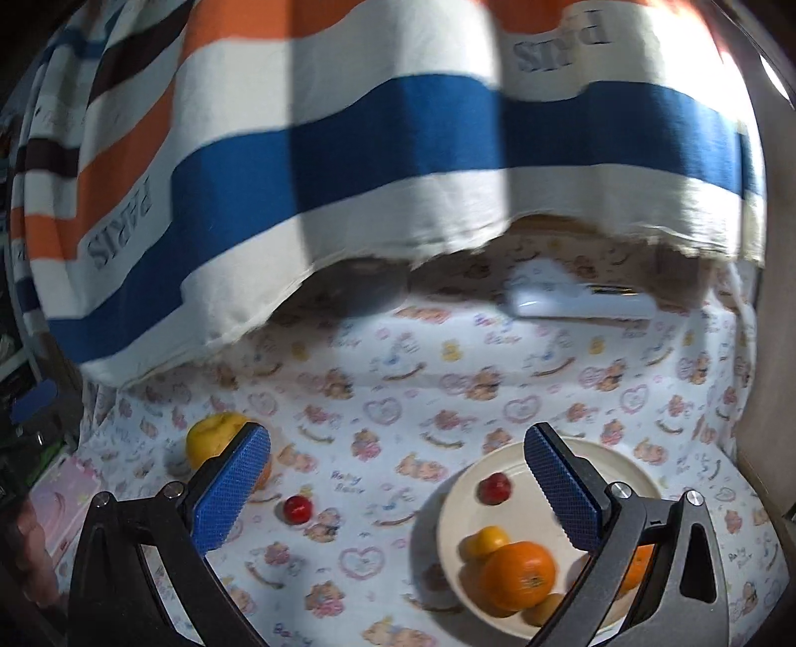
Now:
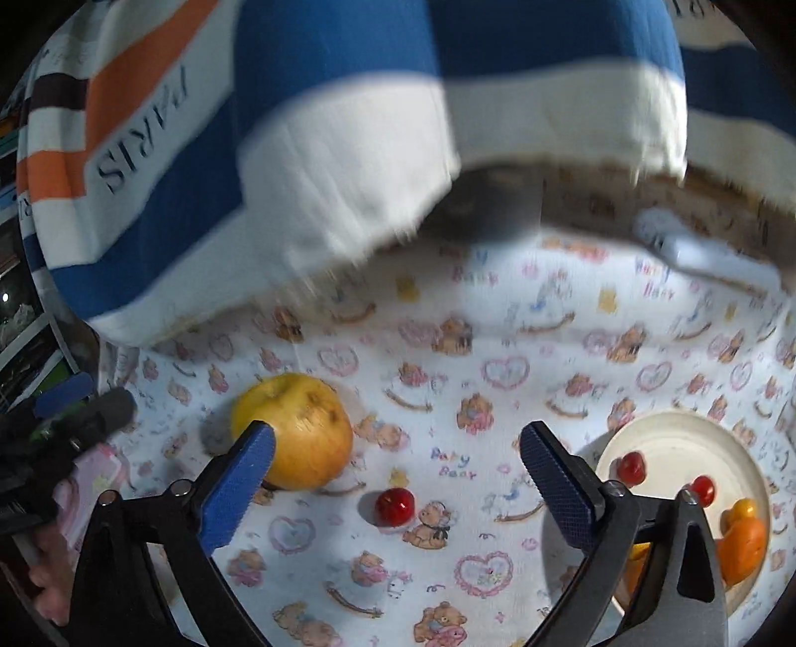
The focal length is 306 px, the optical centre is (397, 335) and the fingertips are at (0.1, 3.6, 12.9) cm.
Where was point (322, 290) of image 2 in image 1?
[246, 352]
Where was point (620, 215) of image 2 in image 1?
[495, 272]
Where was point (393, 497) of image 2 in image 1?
[295, 503]
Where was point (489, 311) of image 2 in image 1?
[356, 366]
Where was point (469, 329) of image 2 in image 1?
[346, 379]
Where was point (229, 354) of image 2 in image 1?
[187, 399]
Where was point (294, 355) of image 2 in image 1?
[233, 400]
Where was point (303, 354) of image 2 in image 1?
[239, 399]
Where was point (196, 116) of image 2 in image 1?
[156, 226]
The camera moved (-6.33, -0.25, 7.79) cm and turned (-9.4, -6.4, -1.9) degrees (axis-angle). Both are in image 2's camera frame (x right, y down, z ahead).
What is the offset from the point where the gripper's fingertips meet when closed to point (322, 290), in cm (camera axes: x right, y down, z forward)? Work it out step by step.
Match in image 1: (246, 352)
Lens distortion: too large to triangulate
Depth by eye ≈ 20.9 cm
Right of the camera ≈ -5.3 cm
Down from the camera ≈ -3.2 cm
Offset = (right, down, depth) − fingertips = (-5.3, -3.2, 20.9) − (0.1, 3.6, 12.9) = (-5.4, -6.8, 8.0) cm
Is that point where the fingertips would close? no
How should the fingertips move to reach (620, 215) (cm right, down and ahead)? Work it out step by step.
Match in image 1: (495, 272)
Lens distortion: too large to triangulate
Depth by eye ≈ 20.7 cm
Right of the camera ≈ 20.1 cm
Down from the camera ≈ -10.9 cm
Offset = (right, down, depth) − fingertips = (20.1, -10.9, 20.7) − (0.1, 3.6, 12.9) = (20.0, -14.5, 7.8) cm
Is that point where the fingertips would close? no
